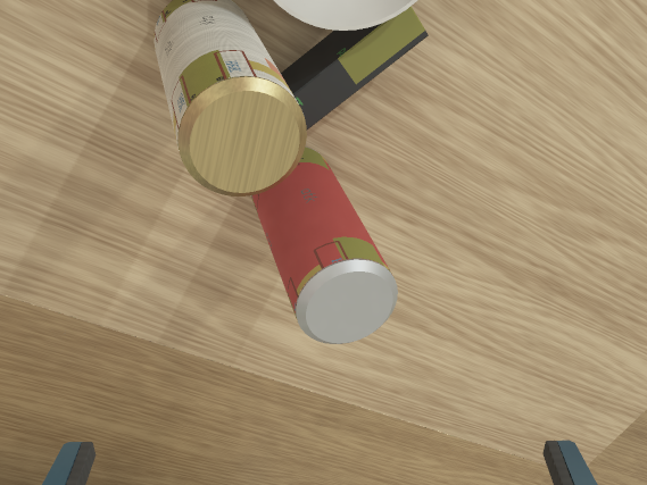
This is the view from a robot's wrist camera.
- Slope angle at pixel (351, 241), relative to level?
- 90°
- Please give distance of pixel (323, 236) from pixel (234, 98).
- 103 mm
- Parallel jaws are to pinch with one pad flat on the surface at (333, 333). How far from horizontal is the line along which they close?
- 90°
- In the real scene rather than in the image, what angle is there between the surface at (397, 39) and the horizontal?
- 0°
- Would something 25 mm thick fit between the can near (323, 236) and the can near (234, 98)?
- Yes
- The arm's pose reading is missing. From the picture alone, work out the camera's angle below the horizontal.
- 53°
